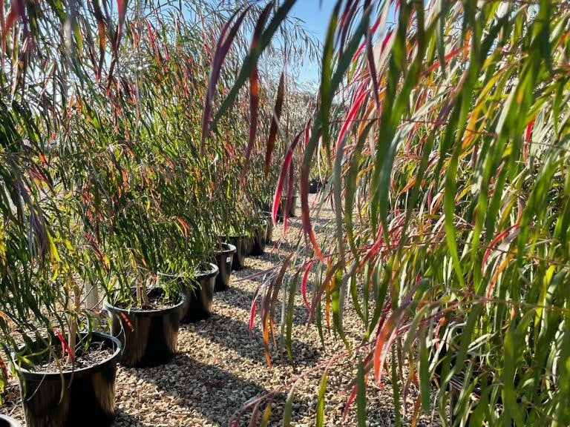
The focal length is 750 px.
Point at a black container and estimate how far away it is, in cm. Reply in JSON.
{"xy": [147, 331], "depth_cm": 378.2}
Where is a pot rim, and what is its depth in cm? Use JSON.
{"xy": [79, 370], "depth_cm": 314.0}
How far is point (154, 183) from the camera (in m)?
3.364
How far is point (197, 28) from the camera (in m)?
3.615
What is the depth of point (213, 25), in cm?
365.9
